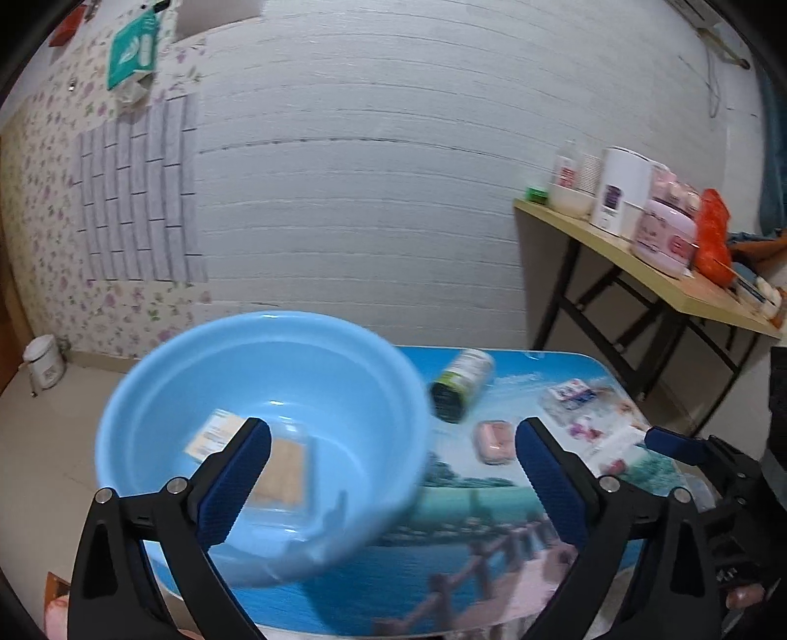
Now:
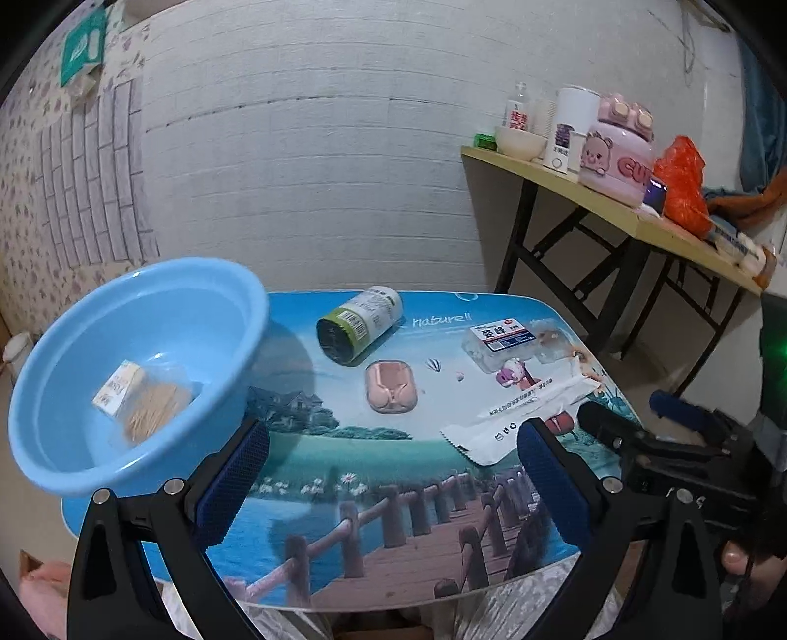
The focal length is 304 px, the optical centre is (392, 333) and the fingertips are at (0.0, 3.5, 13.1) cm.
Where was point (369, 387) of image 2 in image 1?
[481, 444]
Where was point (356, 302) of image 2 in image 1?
[461, 366]
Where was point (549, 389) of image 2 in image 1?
[609, 439]
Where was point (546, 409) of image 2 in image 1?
[608, 456]
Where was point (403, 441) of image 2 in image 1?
[510, 488]
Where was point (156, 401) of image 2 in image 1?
[287, 463]
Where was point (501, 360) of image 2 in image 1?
[573, 416]
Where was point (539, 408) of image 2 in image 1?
[604, 456]
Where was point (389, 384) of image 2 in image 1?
[500, 442]
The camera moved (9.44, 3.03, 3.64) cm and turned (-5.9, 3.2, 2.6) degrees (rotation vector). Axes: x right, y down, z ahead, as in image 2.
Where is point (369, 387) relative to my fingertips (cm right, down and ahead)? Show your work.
Same point in image 1: (481, 444)
Lens distortion: too large to triangulate
Depth ≈ 24.4 cm
Right of the camera = (x - centre x) * depth / focal length = (369 - 392) * 24.4 / 304 = -1.8 cm
Down from the camera = (y - centre y) * depth / focal length = (387 - 333) * 24.4 / 304 = 4.3 cm
From the fingertips = (right, down, depth) - fingertips = (-1.8, 4.3, 24.4) - (0.0, 3.5, 13.1) = (-1.8, 0.8, 11.3) cm
If I closed now, would that point be between the fingertips? no
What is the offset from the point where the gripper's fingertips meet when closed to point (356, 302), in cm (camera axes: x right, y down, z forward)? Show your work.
Same point in image 1: (461, 366)
Lens distortion: small
With the camera's turn undone = (461, 366) rotated by (5.9, -3.2, -2.6) degrees = (444, 332)
Disparity in x = 444 - 356 = 88 px
Pixels from centre = 444 - 392 = 52 px
Depth = (focal length * move right - pixels from centre * move ahead) / disparity = (304 * 9.44 - 52 * 3.64) / 88 = (2869.76 - 189.28) / 88 = 2680.48 / 88 = 30.5 cm
Right of the camera = (x - centre x) * depth / focal length = (356 - 392) * 30.5 / 304 = -3.6 cm
Down from the camera = (y - centre y) * depth / focal length = (302 - 333) * 30.5 / 304 = -3.1 cm
From the fingertips = (right, down, depth) - fingertips = (-3.6, -3.1, 30.5) - (0.0, 3.5, 13.1) = (-3.6, -6.6, 17.4) cm
If I closed now, would that point be between the fingertips? no
